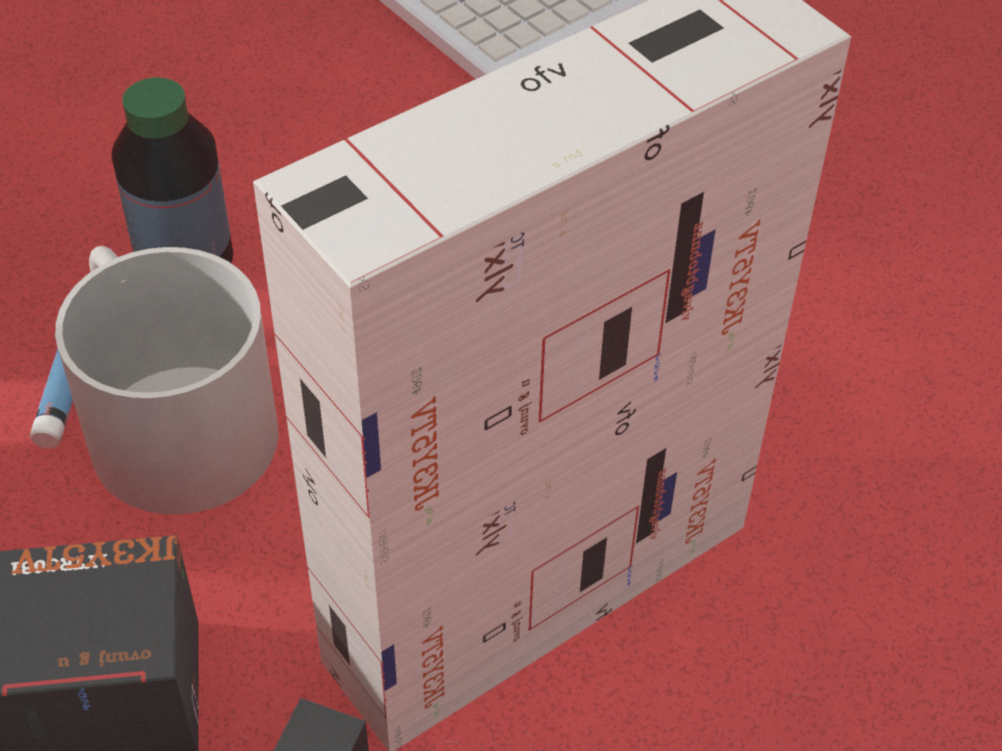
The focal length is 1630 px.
Of the box seen at 540,337 and the mug seen at 166,347, the camera is closer to the box.
Of the bottle seen at 169,173 and the spot at pixel 476,164, the camera is closer to the spot at pixel 476,164.
Of the spot at pixel 169,457 and the spot at pixel 970,65, the camera is closer to the spot at pixel 169,457.
The estimated depth of the spot at pixel 686,288 from the camera is twenty-three inches.
The depth of the spot at pixel 681,381 is twenty-five inches.
The distance from the camera to the spot at pixel 309,531 is twenty-five inches.
Relative to the camera, the spot at pixel 186,703 sits at a depth of twenty-six inches.
